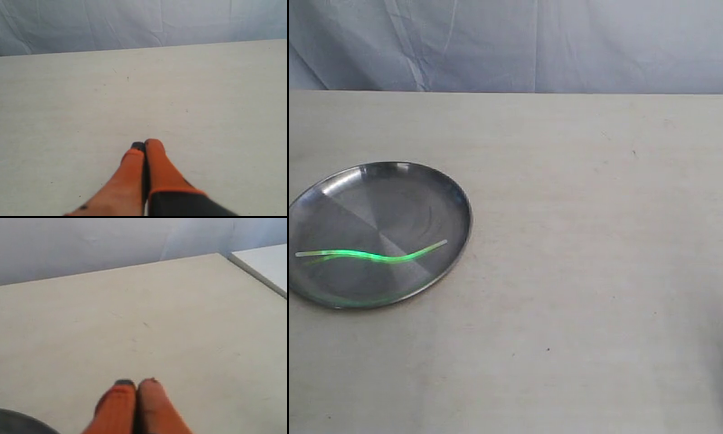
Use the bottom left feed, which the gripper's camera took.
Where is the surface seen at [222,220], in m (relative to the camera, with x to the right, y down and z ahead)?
(0.253, -0.338, 1.233)

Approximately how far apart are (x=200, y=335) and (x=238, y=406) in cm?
18.3

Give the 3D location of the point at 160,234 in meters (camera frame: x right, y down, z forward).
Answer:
(0.048, -0.262, 1.091)

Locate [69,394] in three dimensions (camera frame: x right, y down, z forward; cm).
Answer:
(-10.6, 9.7, 55.8)

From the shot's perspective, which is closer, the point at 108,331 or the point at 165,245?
the point at 108,331

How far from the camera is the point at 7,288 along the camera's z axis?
71.5cm

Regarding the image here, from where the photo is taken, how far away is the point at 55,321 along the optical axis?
2.230ft

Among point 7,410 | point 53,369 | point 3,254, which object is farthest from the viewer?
point 3,254

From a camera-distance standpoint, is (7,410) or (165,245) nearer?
(7,410)

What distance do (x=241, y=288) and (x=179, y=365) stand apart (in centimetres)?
41.3

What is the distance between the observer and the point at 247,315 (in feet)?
2.950

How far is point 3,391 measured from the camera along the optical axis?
1.730 ft

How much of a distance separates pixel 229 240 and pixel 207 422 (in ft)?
2.896

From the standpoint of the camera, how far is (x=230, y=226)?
1.276m

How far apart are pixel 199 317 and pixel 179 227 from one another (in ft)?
1.304

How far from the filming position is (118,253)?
1038 mm

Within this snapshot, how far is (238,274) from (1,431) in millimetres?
796

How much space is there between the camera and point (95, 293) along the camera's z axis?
788 mm

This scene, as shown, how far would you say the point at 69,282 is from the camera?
0.795m

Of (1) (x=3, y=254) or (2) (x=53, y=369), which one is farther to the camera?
(1) (x=3, y=254)

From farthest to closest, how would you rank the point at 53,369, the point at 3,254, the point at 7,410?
the point at 3,254 → the point at 53,369 → the point at 7,410

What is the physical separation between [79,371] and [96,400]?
0.060 m

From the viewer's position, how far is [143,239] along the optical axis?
1062 millimetres
